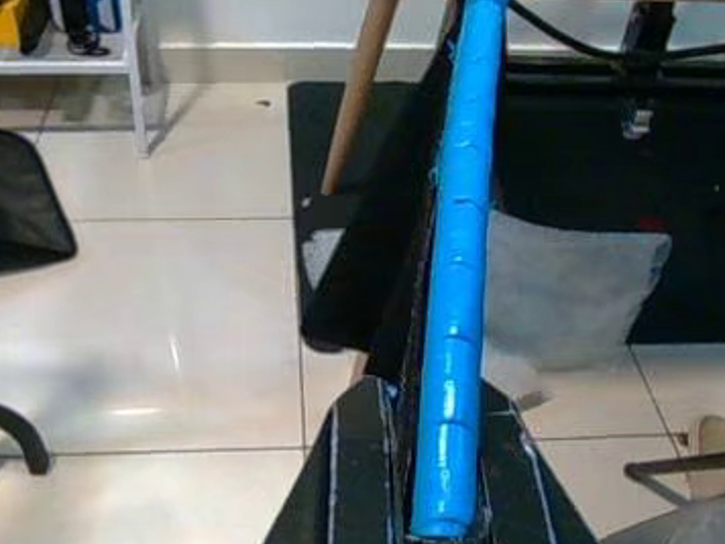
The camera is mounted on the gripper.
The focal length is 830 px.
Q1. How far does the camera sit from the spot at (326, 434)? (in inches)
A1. Around 3.5 inches.

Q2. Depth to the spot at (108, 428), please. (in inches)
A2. 49.4 inches, roughly.

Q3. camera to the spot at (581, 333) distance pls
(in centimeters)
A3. 132.0 centimeters from the camera.

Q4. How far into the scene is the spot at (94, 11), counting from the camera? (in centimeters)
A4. I'd estimate 182.4 centimeters.

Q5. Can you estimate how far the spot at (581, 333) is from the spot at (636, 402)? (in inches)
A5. Approximately 5.6 inches.

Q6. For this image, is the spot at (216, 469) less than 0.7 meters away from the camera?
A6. no

